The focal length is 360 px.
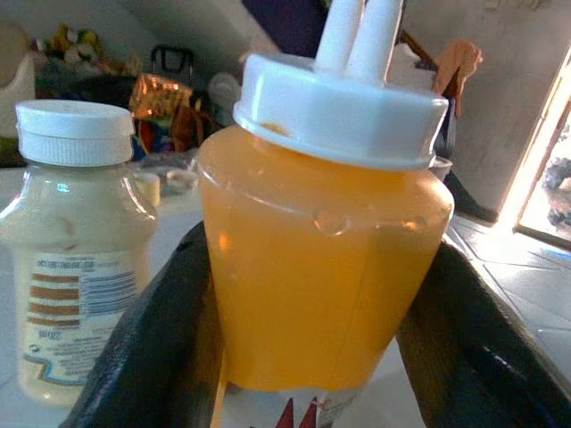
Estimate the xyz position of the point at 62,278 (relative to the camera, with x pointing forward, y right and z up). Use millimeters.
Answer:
(137, -84, -26)

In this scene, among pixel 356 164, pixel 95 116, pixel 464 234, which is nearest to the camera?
pixel 356 164

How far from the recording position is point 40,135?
12.8 centimetres

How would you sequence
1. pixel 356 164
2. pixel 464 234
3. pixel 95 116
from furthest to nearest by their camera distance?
pixel 464 234 → pixel 95 116 → pixel 356 164

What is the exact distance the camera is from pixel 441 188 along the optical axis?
0.068 meters

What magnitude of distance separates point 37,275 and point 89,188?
4.0 cm

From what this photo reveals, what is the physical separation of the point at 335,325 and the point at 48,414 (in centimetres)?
16.5

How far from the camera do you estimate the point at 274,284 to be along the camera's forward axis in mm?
61

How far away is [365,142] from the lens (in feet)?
0.187

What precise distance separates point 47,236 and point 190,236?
90mm

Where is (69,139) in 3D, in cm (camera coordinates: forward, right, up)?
(12.7, -7.6, 2.5)

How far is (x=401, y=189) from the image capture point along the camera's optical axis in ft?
0.204

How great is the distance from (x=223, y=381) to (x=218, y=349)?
0.045 feet

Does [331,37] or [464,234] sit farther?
[464,234]

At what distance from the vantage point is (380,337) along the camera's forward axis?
0.071 meters

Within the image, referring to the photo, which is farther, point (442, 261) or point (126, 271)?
point (126, 271)

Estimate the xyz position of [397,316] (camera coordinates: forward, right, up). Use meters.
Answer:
(0.069, 0.021, -0.020)

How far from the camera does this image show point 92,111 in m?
0.135

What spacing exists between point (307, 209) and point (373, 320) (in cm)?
2.6

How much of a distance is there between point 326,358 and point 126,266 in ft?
0.346

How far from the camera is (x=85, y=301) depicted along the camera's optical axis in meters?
0.141

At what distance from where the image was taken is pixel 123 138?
14.0cm

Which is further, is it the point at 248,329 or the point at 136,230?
the point at 136,230
